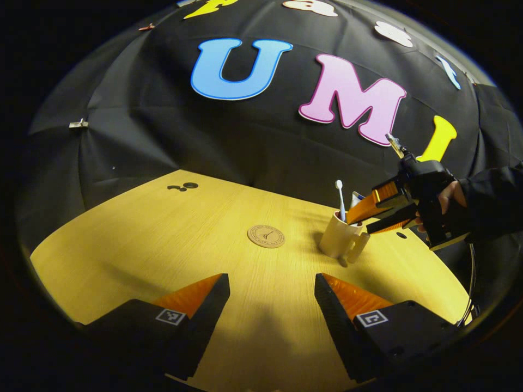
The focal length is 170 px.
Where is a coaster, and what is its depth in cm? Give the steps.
Location: (266, 237)
Opposite edges: (247, 230), (284, 242)
Span in the image = sqrt((284 - 247)**2 + (242 - 230)**2) = 39 px
Physical span ~ 8.7 cm
Distance from the camera = focal length * physical span / span in the image = 170 * 8.7 / 39 = 37.9 cm
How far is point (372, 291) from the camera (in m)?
0.269
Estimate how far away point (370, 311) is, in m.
0.077
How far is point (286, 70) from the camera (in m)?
0.400
